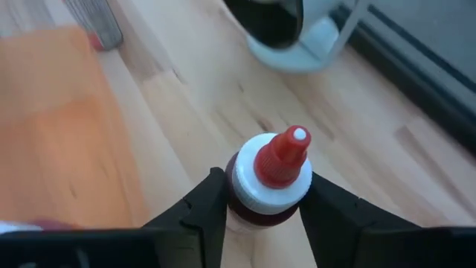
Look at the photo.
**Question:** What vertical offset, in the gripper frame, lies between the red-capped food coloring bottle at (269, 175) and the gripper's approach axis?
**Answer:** up by 0.6 in

